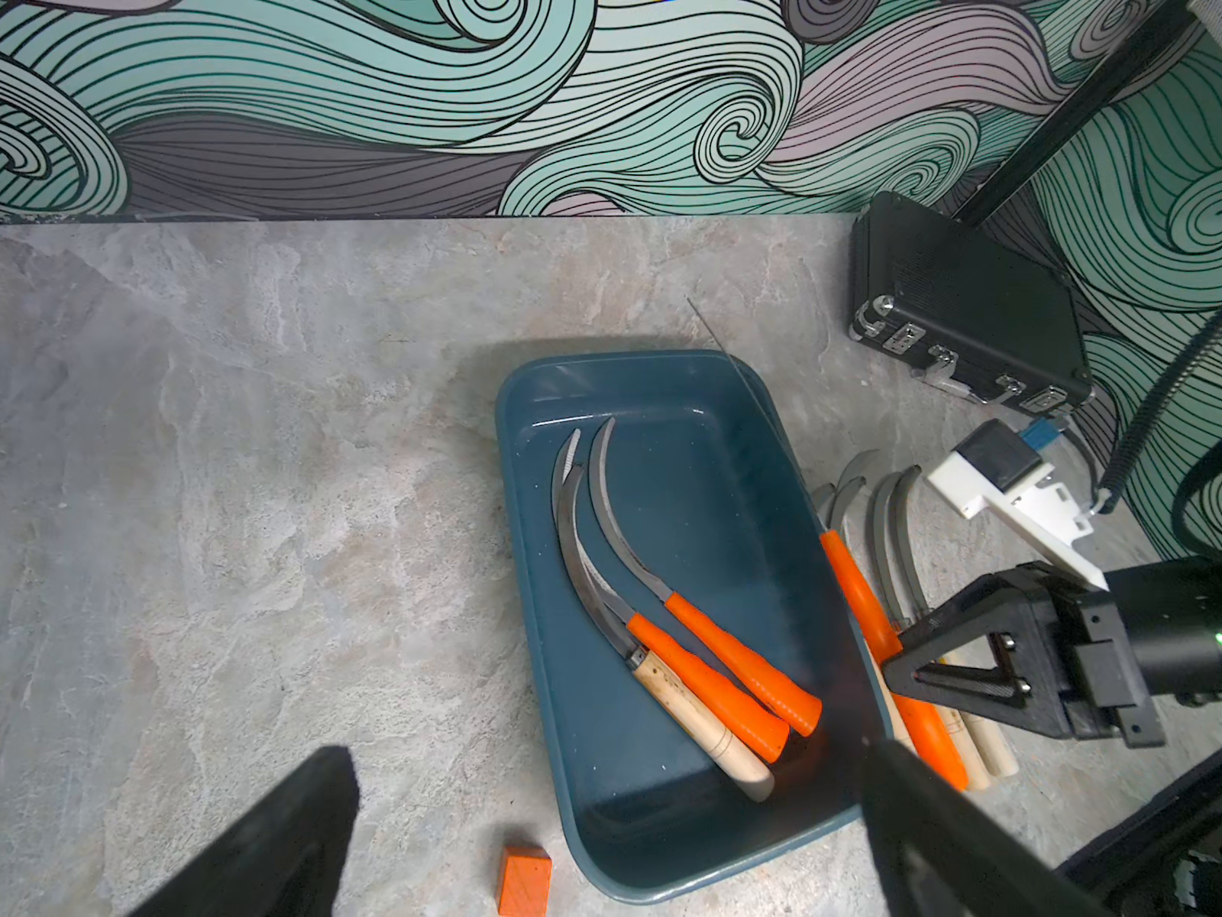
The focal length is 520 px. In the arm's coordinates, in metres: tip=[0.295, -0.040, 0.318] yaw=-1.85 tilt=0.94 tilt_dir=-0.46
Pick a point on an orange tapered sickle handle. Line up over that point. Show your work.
Orange tapered sickle handle: at (741, 714)
Where the gripper would land: (504, 734)
Offset right in the image ≈ 0.176 m
Offset up in the image ≈ 0.013 m
Image right, in the arm's axes = (cos(yaw), sin(yaw)) = (cos(-1.85), sin(-1.85)) = (-0.276, -0.961)
Image up, in the arm's axes = (-sin(yaw), cos(yaw)) = (0.961, -0.276)
Move = offset right * image right + offset up * image up = 0.176 * (-0.276, -0.961) + 0.013 * (0.961, -0.276) = (-0.036, -0.173) m
Target = tip + move = (0.295, -0.040) + (-0.036, -0.173) = (0.259, -0.213) m
Length of the move = sqrt((-0.036)^2 + (-0.173)^2) = 0.177 m
Lined up already (within 0.02 m)? 0.177 >= 0.02, so no
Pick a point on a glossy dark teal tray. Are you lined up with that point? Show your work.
Glossy dark teal tray: at (665, 829)
Where the gripper would land: (504, 734)
Offset right in the image ≈ 0.114 m
Offset up in the image ≈ -0.055 m
Image right, in the arm's axes = (cos(yaw), sin(yaw)) = (cos(-1.85), sin(-1.85)) = (-0.276, -0.961)
Image up, in the arm's axes = (-sin(yaw), cos(yaw)) = (0.961, -0.276)
Move = offset right * image right + offset up * image up = 0.114 * (-0.276, -0.961) + (-0.055) * (0.961, -0.276) = (-0.084, -0.094) m
Target = tip + move = (0.295, -0.040) + (-0.084, -0.094) = (0.211, -0.134) m
Length of the move = sqrt((-0.084)^2 + (-0.094)^2) = 0.126 m
Lined up (within 0.02 m)? 0.126 >= 0.02, so no
